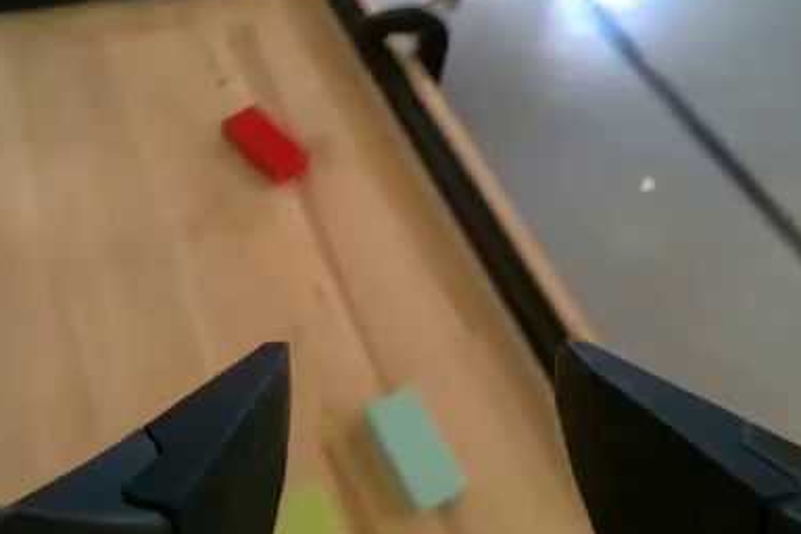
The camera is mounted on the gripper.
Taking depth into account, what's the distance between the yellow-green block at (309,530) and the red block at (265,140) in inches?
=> 10.4 inches
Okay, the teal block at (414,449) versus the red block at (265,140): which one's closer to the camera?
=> the teal block
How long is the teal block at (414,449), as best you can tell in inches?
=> 2.5 inches
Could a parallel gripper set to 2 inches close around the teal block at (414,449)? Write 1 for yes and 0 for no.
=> 1
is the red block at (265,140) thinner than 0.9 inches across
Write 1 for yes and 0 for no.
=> 0
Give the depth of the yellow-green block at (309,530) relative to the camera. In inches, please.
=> 12.4 inches
